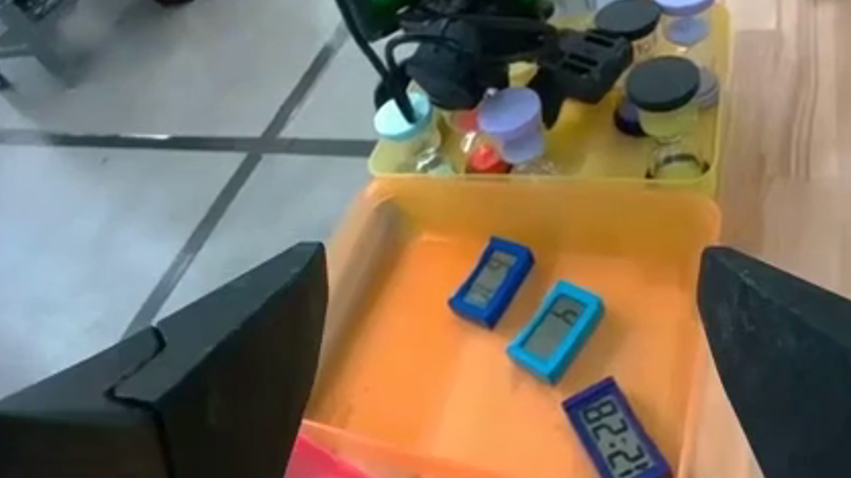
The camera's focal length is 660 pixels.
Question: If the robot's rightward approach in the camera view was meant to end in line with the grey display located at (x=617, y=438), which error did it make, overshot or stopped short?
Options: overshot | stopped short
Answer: stopped short

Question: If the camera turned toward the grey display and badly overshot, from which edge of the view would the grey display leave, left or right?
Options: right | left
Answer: left

